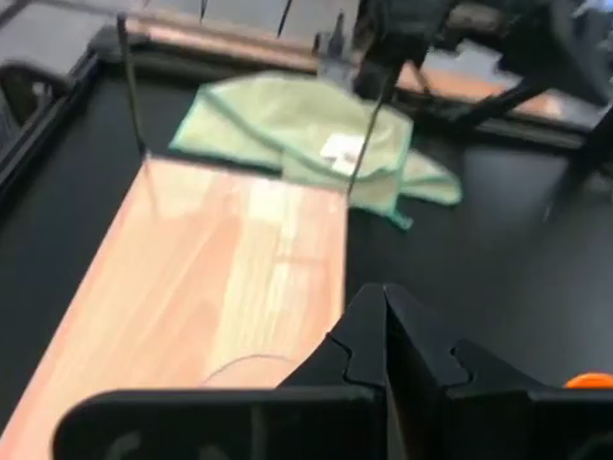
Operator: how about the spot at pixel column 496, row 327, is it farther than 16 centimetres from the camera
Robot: yes
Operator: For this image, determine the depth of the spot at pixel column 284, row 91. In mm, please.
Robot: about 525 millimetres
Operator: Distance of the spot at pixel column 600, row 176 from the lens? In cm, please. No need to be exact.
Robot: about 57 centimetres
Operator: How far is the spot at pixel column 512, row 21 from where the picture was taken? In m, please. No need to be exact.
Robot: about 0.28 metres
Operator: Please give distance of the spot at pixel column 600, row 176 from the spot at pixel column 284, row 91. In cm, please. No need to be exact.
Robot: about 48 centimetres
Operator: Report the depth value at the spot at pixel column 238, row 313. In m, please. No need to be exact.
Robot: about 0.32 metres
